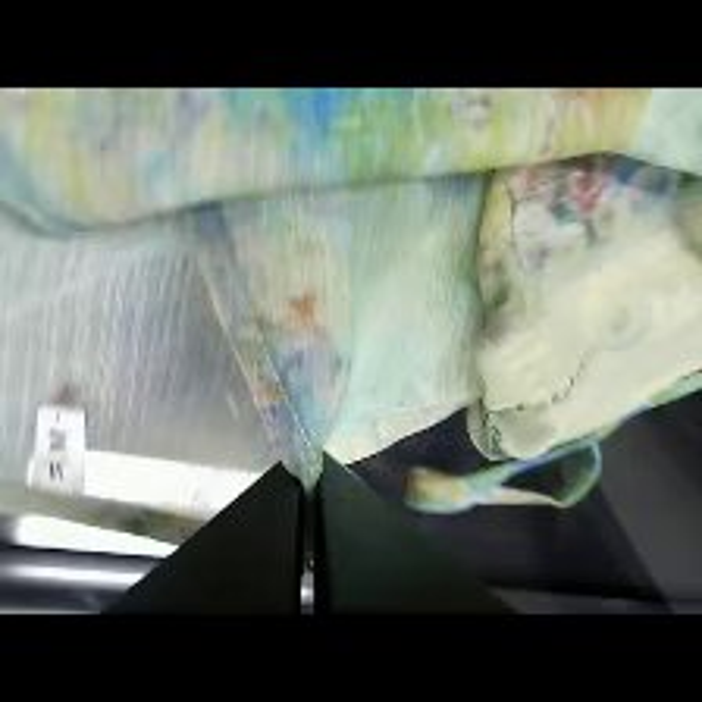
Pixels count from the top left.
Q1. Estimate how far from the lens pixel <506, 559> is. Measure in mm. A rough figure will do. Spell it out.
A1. Two hundred fifty-two millimetres.

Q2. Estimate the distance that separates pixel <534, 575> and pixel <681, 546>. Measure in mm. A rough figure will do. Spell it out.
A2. Fifty-seven millimetres.

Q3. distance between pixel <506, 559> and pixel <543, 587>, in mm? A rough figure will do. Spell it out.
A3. Twenty-two millimetres.

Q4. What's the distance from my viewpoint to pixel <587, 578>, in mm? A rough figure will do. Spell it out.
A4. Two hundred sixty-three millimetres.

